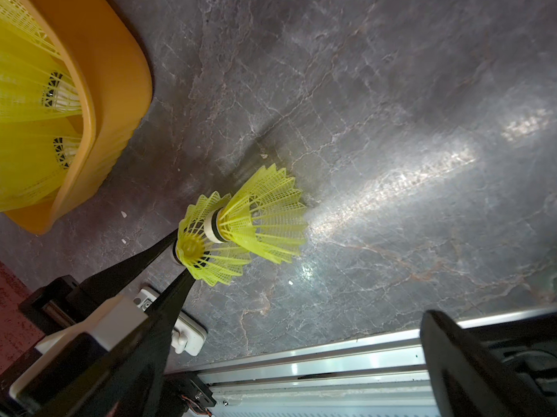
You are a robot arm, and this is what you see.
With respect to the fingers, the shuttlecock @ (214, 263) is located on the left.
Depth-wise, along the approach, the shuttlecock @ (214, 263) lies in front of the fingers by ten centimetres.
